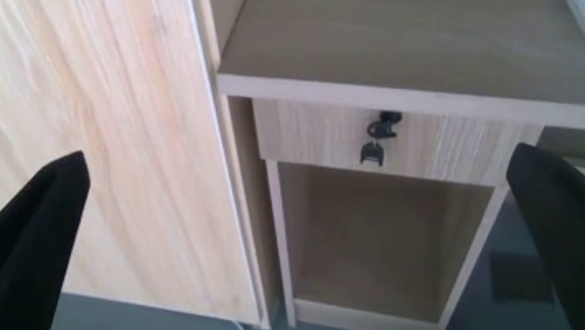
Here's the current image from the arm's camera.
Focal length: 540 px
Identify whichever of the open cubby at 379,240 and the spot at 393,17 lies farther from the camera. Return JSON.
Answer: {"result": "open cubby at 379,240"}
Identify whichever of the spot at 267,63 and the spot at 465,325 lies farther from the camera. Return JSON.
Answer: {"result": "spot at 465,325"}
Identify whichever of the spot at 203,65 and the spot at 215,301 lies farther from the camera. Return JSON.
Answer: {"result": "spot at 215,301"}
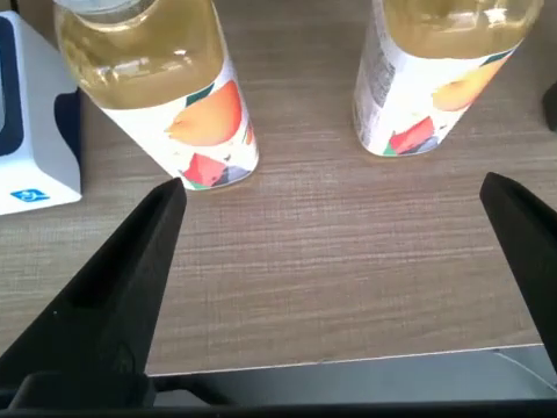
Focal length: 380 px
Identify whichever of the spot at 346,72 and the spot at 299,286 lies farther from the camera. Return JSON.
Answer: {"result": "spot at 346,72"}
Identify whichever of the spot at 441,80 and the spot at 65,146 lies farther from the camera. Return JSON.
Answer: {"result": "spot at 65,146"}
